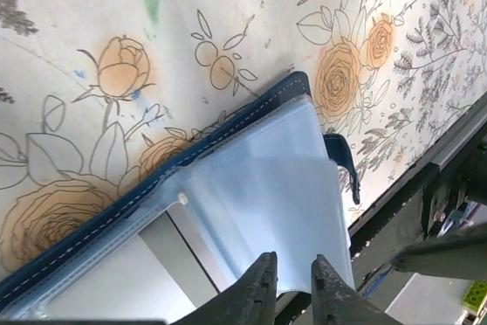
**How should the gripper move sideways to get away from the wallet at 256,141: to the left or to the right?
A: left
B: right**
B

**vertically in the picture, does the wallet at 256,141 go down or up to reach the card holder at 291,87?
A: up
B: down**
A

